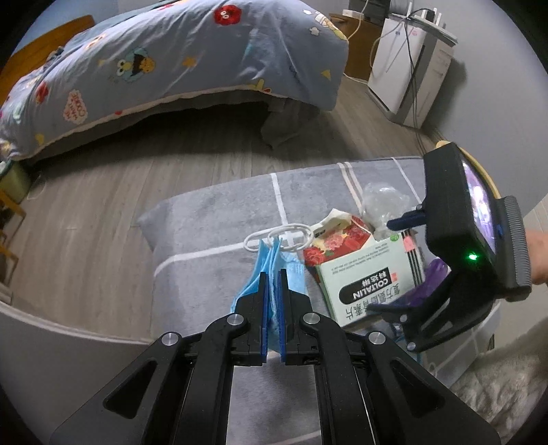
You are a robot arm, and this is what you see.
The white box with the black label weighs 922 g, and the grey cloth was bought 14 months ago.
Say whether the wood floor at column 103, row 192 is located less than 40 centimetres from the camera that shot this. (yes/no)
No.

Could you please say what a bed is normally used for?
A bed is normally used for sleeping or resting.

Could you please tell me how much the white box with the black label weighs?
The white box with the black label weighs 922 g.

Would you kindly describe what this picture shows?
A black gripper reaches over a grey cloth on a wood floor, where packages and other small items lie near a bed with a patterned cover, while a hand holds a dark device at the right.

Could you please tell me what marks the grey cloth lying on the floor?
The grey cloth is marked with pale stripes.

